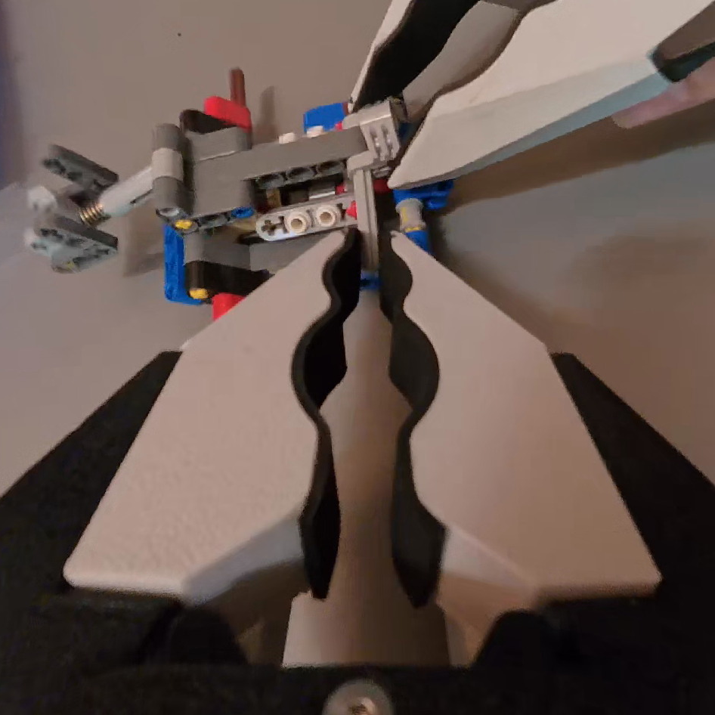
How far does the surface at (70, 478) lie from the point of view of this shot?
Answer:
7.8 cm
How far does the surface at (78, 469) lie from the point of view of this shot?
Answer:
7.9 cm
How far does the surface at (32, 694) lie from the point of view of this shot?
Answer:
5.9 cm
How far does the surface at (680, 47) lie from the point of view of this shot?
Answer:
9.7 cm
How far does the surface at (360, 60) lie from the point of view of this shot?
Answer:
20.1 cm
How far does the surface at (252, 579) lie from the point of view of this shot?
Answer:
6.9 cm
